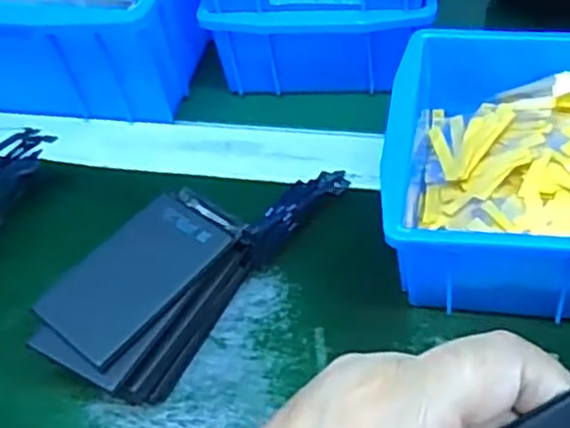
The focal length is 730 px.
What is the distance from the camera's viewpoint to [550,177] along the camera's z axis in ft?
1.087

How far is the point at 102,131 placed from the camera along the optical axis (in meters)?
0.440

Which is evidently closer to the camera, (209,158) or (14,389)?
(14,389)

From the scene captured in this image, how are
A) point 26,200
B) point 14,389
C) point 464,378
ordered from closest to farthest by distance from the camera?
point 464,378, point 14,389, point 26,200

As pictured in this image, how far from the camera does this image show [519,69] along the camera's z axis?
383 millimetres

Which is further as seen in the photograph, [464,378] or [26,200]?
[26,200]

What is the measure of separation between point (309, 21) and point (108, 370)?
20.9 cm

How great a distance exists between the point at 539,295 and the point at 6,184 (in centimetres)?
27.4

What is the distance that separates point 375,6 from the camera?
0.382m

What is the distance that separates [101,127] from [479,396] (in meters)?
0.320

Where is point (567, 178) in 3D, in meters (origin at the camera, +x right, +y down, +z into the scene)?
(0.131, -0.016, 0.329)

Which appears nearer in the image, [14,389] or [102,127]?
[14,389]

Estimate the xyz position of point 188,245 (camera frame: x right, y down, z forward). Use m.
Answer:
(-0.042, 0.013, 0.330)

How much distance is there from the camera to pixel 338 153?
1.340 feet

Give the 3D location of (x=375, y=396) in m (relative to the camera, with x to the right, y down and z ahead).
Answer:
(0.022, 0.044, 0.181)

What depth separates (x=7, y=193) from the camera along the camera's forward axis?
40.2 centimetres

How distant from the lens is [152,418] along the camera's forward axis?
1.062ft

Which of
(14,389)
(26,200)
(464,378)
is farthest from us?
(26,200)

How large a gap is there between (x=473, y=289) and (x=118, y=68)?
23.0 cm

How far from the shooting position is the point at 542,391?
0.621ft

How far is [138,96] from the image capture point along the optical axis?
42.7 centimetres

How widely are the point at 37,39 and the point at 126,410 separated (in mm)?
206

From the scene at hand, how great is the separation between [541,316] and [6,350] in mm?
243
